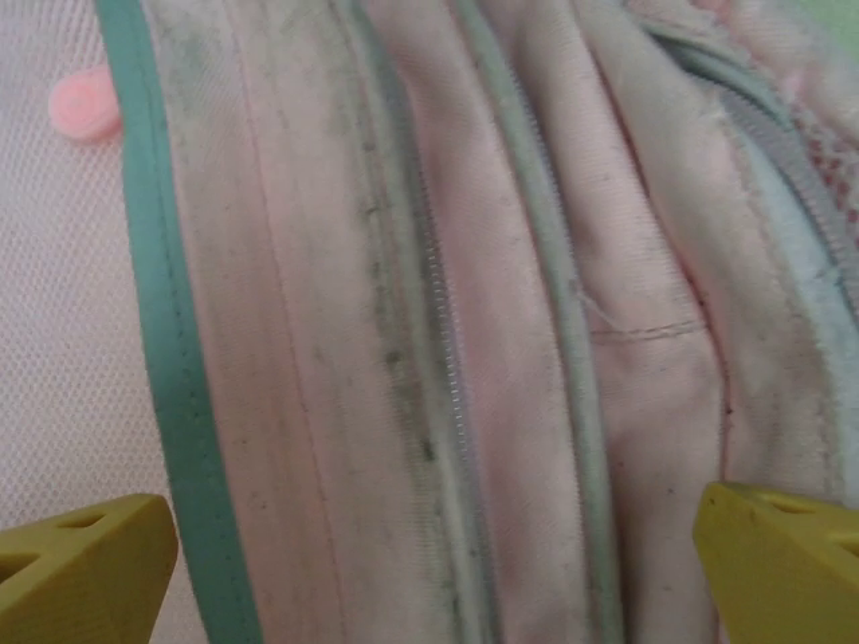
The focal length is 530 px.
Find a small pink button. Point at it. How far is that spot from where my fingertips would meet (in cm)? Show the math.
Where the fingertips would meet: pixel (428, 509), depth: about 9.4 cm
Small pink button: pixel (83, 105), depth: about 11.4 cm
Ahead = object depth - fingertip depth = 11.4 - 9.4 = 2.0 cm
Right of the fingertips: about -7.6 cm
Down from the fingertips: about -8.1 cm
Distance = sqrt(ahead^2 + right^2 + down^2) = sqrt(2.0^2 + (-7.6)^2 + (-8.1)^2) = 11.3 cm
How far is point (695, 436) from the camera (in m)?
0.10
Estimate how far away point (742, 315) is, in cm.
9.0
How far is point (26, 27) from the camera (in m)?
0.12
